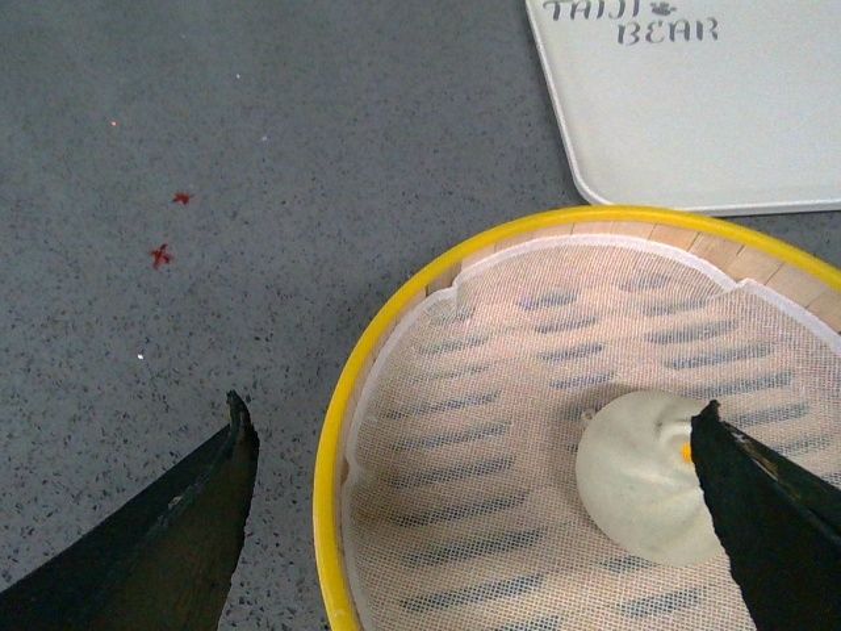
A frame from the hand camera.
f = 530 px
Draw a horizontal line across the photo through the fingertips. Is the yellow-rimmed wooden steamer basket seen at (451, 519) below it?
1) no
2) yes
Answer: 2
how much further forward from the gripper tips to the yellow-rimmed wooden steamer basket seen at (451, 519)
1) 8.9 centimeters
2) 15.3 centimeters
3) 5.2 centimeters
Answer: 3
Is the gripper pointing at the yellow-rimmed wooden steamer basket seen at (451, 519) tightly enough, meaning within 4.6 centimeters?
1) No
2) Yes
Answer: 1
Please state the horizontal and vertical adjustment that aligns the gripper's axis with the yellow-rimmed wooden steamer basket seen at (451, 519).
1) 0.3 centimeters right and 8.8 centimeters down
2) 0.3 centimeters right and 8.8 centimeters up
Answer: 1
